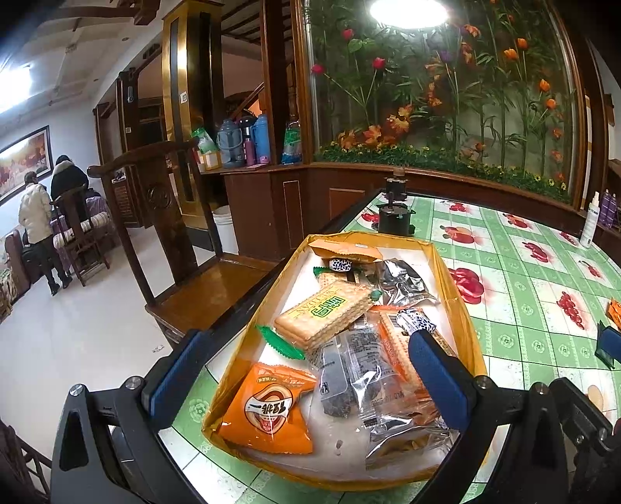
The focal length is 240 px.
<question>Compare the depth of pixel (210, 88) and pixel (340, 412); which is closer to the camera?</question>
<answer>Pixel (340, 412).</answer>
<question>Say which is more distant from the camera: pixel (250, 298) or pixel (156, 135).</question>
<answer>Pixel (156, 135).</answer>
<question>Identify the one closer to the camera: pixel (450, 378) or pixel (304, 186).</question>
<answer>Pixel (450, 378).</answer>
<question>Please report the distance between the lens and pixel (271, 188). Answer in meters.</question>
<answer>1.41 m.</answer>
<question>Estimate the real-world distance between pixel (210, 88) and pixel (304, 186). Answer in meters.</question>
<answer>1.30 m.</answer>
<question>Using depth, how far is pixel (271, 188) from pixel (156, 135), in meters?</question>
<answer>2.89 m.</answer>
